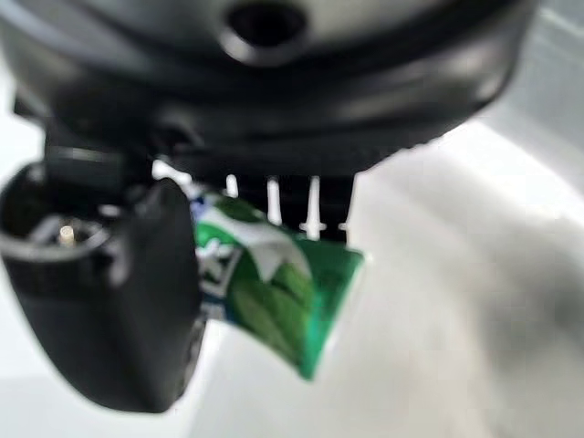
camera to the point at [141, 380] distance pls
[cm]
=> 6.4 cm
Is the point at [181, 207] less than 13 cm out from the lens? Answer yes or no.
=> Yes
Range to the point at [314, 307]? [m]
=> 0.086 m
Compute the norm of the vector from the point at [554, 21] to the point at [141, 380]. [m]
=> 0.292 m
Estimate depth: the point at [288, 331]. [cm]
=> 8.6 cm
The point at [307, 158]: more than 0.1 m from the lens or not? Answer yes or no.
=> No
